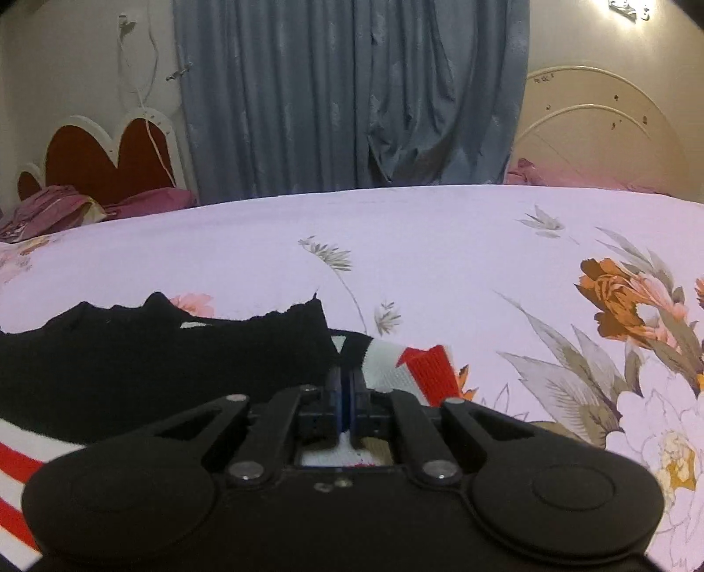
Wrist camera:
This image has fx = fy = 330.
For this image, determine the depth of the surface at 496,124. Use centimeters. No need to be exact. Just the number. 106
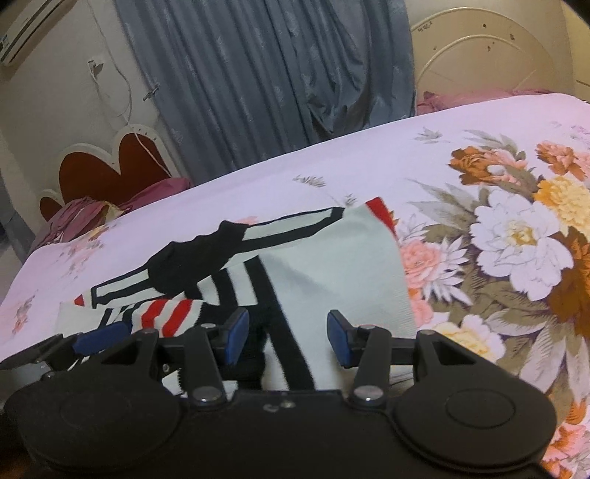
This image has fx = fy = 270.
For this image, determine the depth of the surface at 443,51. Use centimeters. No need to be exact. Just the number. 110
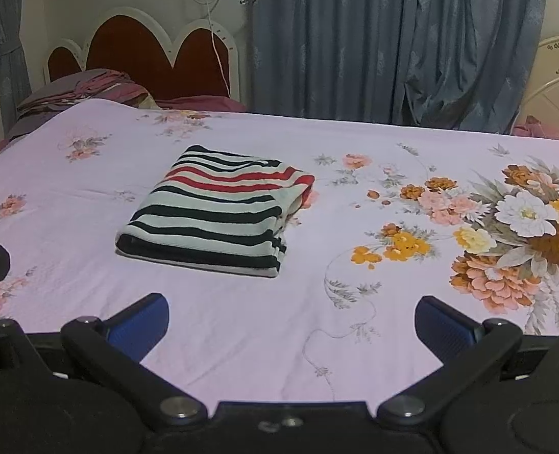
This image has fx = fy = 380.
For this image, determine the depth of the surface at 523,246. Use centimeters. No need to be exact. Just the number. 47
